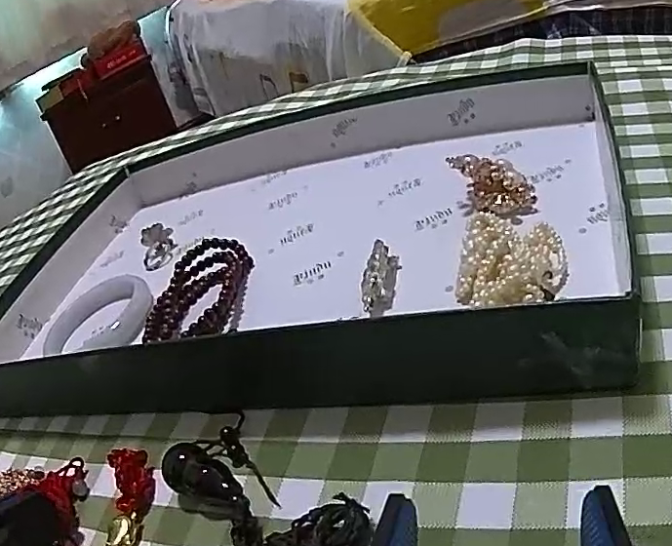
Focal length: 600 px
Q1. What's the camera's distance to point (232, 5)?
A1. That's 1.182 m.

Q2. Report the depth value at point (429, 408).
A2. I'd estimate 0.179 m.

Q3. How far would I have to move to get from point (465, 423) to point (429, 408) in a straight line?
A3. I'd say 0.014 m.

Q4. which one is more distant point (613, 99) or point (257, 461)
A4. Point (613, 99), by depth.

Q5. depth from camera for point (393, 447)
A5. Roughly 0.172 m.

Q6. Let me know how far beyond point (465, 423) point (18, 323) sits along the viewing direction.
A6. Depth difference is 0.156 m.

